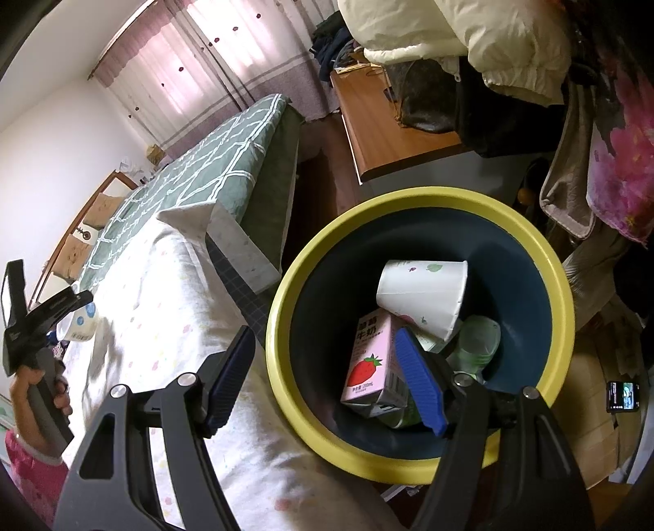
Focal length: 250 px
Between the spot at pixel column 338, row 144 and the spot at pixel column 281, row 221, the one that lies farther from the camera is the spot at pixel column 338, row 144.
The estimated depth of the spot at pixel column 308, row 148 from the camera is 217.4 cm.
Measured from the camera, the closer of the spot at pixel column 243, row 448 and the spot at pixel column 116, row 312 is the spot at pixel column 243, row 448.
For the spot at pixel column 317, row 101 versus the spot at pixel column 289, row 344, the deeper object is the spot at pixel column 317, row 101.
